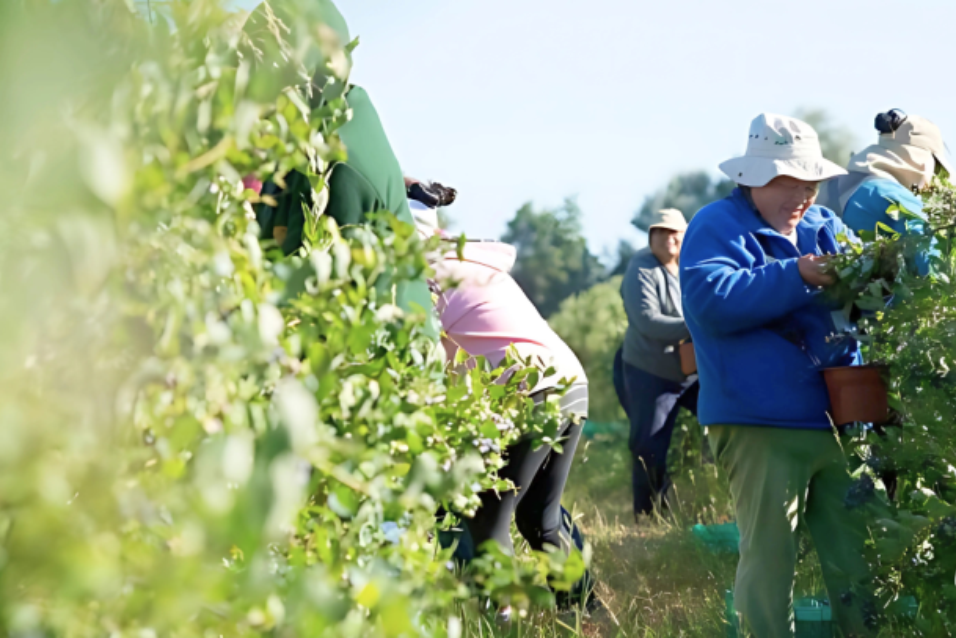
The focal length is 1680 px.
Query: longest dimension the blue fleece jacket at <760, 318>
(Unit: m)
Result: I make the blue fleece jacket at <760, 318> about 0.69 m.
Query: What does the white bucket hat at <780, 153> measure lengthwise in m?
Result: Probably 0.37 m.
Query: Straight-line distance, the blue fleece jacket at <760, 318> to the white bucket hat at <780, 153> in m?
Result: About 0.53 m, straight-line.
